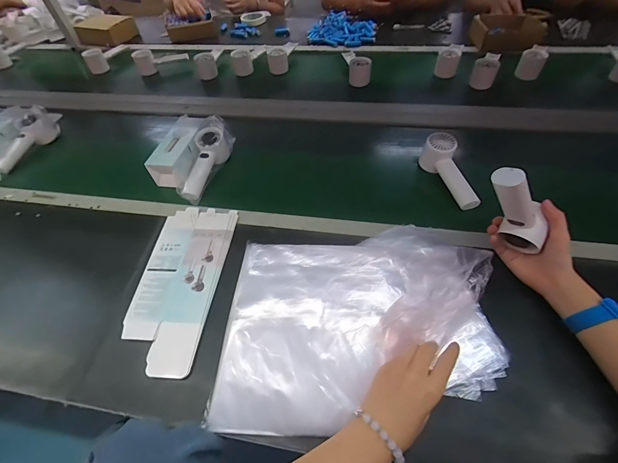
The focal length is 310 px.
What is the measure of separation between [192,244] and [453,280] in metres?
0.41

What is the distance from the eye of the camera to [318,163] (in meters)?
0.74

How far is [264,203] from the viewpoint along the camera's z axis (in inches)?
30.80

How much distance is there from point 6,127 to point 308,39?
82.4 cm

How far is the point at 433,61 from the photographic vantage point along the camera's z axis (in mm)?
813

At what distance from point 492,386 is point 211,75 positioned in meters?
0.97

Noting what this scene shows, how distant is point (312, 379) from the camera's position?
0.37 metres

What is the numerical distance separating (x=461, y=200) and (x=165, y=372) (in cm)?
52.5

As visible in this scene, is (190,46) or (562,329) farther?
(190,46)

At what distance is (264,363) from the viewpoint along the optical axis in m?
0.39

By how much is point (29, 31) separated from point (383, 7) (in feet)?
4.13

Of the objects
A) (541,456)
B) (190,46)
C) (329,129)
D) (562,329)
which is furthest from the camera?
(190,46)

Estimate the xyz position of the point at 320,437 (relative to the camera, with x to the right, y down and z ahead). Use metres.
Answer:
(0.014, 0.235, 0.351)

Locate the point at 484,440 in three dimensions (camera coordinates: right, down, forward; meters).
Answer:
(0.202, 0.242, 0.355)

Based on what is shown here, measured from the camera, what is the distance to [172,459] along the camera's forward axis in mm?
290

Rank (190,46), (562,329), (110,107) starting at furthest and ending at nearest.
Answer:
(190,46), (110,107), (562,329)

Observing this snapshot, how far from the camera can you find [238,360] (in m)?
0.39

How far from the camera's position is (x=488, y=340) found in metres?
0.40

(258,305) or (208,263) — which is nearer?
(258,305)

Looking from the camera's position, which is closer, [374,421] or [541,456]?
[374,421]

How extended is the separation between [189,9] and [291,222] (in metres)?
0.94

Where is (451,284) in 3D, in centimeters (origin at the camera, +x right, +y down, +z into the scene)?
(20.1, 7.6, 43.4)

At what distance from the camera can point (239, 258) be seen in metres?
0.50
